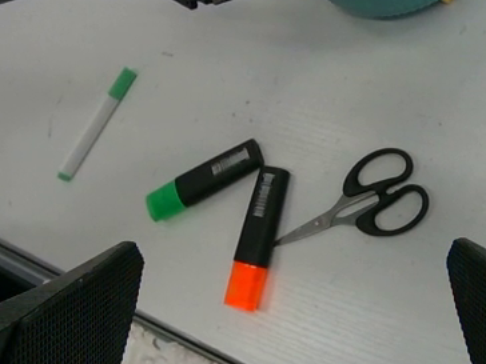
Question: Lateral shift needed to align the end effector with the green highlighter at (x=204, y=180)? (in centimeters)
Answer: 7.1 cm to the left

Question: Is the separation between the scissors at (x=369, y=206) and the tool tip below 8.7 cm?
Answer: No

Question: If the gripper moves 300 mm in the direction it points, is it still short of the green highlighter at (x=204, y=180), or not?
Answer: No

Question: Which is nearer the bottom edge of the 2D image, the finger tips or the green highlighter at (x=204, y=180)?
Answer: The finger tips

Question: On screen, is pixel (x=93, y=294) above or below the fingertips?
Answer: Below

